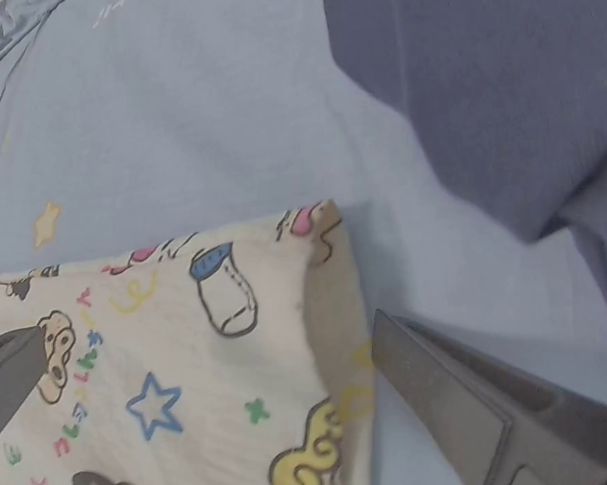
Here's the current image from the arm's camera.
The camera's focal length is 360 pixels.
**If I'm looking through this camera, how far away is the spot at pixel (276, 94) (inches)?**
5.6 in

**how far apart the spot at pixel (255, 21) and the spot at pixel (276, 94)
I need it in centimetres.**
5.8 cm

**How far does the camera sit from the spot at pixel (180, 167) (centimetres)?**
15.6 cm

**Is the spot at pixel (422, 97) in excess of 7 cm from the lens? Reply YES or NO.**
NO

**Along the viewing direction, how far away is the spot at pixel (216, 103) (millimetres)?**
158 mm

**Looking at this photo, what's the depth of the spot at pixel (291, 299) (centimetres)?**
10.4 cm

